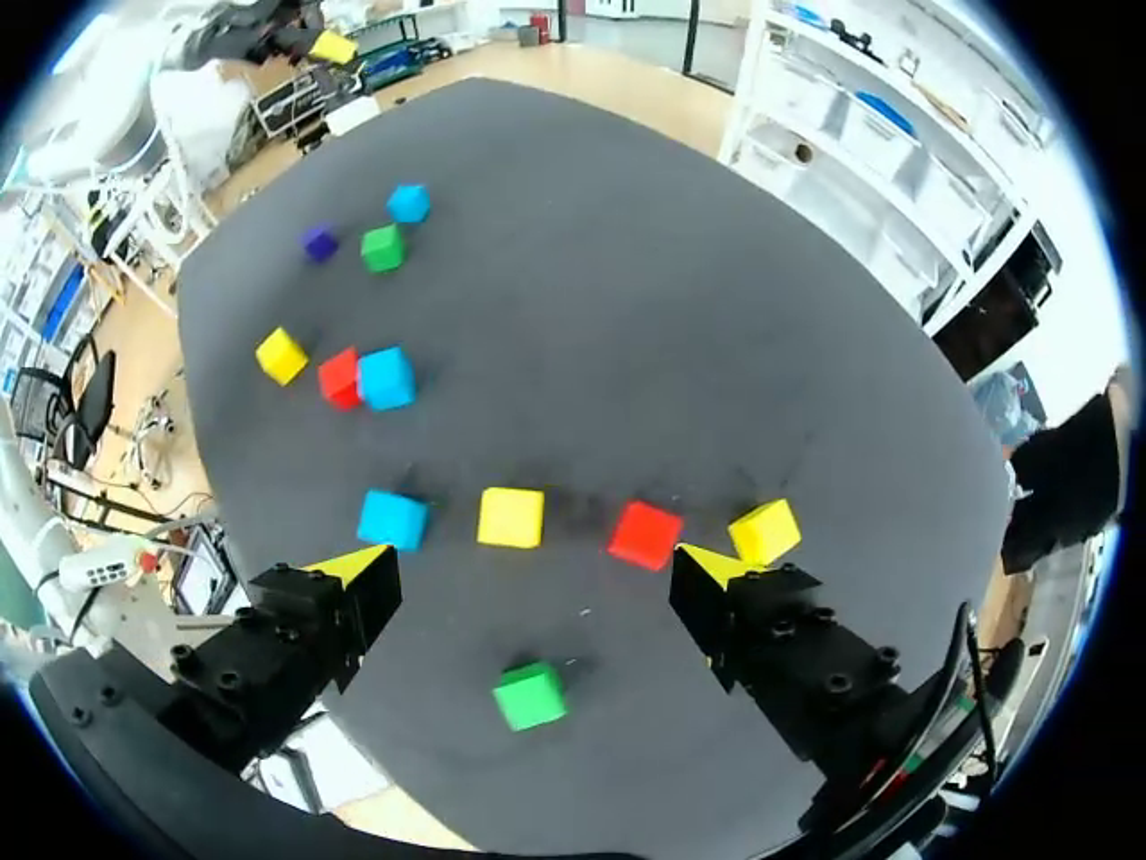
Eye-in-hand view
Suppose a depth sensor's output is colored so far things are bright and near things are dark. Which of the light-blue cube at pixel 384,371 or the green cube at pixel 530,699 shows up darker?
the green cube

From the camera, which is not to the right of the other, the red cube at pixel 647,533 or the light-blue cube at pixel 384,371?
the light-blue cube

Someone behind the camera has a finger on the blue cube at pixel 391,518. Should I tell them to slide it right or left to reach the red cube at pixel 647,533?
right

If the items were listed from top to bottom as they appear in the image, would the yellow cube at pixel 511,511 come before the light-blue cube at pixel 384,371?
no

